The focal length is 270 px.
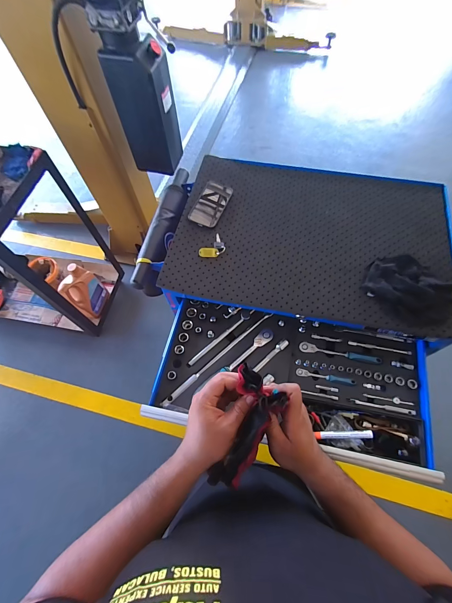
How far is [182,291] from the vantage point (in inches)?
25.13

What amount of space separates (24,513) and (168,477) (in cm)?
163.6

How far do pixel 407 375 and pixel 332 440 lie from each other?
0.24 metres

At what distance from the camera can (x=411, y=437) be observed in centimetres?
54.2

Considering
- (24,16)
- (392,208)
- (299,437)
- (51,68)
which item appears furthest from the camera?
(51,68)

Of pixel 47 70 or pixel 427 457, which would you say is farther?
pixel 47 70

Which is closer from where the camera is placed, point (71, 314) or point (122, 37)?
point (122, 37)

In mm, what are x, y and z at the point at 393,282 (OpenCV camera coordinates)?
(376, -38, 606)

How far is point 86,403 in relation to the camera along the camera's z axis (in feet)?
5.11

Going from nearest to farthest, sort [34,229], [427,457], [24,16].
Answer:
1. [427,457]
2. [24,16]
3. [34,229]

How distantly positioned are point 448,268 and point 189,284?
0.60 m

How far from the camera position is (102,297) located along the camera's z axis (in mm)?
1703

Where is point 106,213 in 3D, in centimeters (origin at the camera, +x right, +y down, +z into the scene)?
(-72.6, -51.9, 174.8)

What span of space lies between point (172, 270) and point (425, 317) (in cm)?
56.7

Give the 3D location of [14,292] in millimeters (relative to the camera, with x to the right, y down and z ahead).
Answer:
(-1414, -45, 1878)

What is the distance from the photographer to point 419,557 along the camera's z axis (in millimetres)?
310

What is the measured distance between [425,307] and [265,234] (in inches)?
15.73

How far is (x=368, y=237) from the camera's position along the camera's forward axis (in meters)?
0.70

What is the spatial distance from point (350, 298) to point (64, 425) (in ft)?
5.48

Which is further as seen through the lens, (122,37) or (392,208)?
(122,37)

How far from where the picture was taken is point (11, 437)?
1.44 metres

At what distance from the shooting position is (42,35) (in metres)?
1.16

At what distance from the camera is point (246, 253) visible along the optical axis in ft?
2.27
